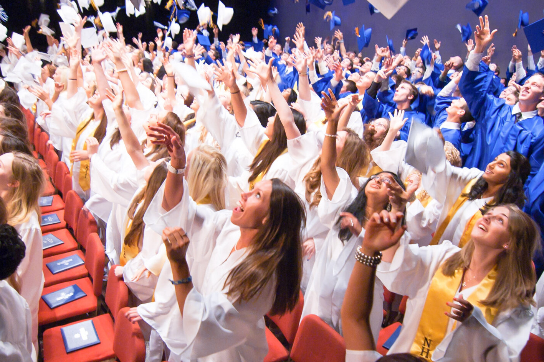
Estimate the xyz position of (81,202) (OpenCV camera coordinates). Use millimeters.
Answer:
(-1800, 222, 3952)

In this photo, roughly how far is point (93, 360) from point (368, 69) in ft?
21.4

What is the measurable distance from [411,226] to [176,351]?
194 centimetres

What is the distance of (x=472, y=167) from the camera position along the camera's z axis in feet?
13.2

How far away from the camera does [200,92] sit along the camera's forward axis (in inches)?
156

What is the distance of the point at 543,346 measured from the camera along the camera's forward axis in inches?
83.4

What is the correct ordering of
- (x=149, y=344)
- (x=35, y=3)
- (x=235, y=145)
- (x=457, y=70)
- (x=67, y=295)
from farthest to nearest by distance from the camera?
(x=35, y=3) → (x=457, y=70) → (x=235, y=145) → (x=67, y=295) → (x=149, y=344)

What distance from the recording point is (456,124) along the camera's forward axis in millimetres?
4519

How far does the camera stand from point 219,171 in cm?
272

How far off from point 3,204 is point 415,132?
258 centimetres

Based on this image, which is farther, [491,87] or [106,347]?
[491,87]

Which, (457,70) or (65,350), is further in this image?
(457,70)

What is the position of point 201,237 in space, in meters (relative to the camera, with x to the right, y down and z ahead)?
(-0.39, 0.32, 2.29)

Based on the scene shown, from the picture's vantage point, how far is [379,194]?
207 cm

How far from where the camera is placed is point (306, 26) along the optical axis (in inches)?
566

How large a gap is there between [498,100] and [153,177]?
361 centimetres

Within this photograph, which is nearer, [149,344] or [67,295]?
[149,344]

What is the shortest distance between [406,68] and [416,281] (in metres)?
5.97

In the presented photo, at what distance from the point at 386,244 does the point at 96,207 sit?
287cm

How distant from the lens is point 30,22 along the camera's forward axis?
11987 mm

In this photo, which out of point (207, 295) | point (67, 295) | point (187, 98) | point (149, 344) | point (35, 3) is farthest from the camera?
point (35, 3)

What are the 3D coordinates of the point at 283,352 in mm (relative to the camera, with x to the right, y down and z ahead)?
(73, 1099, 2573)

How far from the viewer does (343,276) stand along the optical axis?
260 cm
